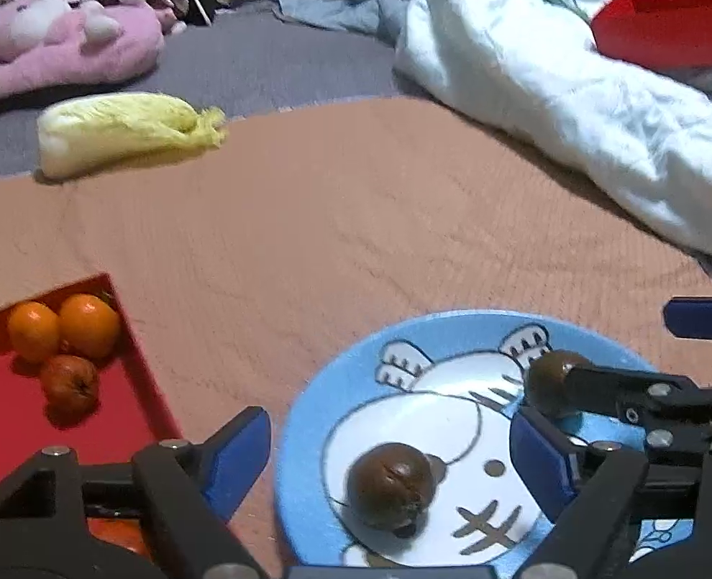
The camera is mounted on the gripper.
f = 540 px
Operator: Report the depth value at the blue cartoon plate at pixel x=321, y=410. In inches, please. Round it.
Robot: about 10 inches
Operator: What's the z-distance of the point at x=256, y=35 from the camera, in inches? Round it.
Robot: about 43 inches
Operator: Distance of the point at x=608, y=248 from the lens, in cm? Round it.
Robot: about 40 centimetres
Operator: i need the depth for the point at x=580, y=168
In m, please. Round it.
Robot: about 0.48 metres
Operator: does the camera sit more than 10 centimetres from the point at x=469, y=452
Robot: yes
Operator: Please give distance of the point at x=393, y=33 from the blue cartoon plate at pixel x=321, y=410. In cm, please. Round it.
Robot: about 98 centimetres
